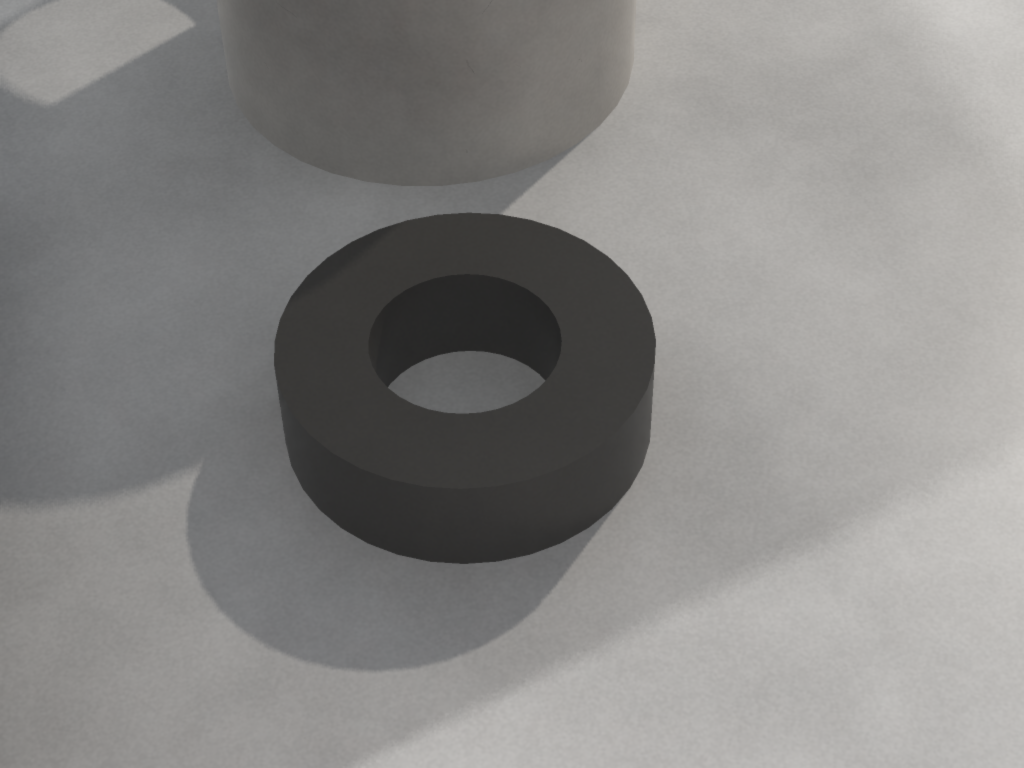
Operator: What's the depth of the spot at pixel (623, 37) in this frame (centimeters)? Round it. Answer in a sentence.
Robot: The z-distance from the camera to the spot at pixel (623, 37) is 38 centimeters.
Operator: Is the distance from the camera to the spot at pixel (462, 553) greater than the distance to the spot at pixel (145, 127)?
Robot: No
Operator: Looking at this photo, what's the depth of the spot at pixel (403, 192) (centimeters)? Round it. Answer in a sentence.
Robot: The spot at pixel (403, 192) is at a depth of 37 centimeters.
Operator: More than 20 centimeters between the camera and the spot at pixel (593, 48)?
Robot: Yes
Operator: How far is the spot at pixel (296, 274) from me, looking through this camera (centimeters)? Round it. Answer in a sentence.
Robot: In camera coordinates, the spot at pixel (296, 274) has a depth of 36 centimeters.
